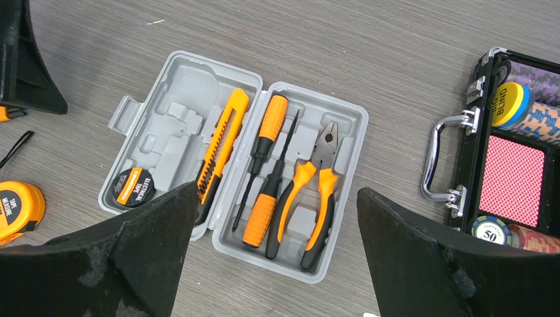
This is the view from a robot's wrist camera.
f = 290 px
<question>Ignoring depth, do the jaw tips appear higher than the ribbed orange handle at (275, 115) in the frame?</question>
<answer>No.</answer>
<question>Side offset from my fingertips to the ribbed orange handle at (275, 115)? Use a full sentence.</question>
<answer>The arm's lateral step to align the jaws with the ribbed orange handle at (275, 115) is 0.5 cm to the left.</answer>
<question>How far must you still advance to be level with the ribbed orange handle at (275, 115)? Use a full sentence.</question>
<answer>The axial distance from the jaws to the ribbed orange handle at (275, 115) is 16.1 cm.</answer>
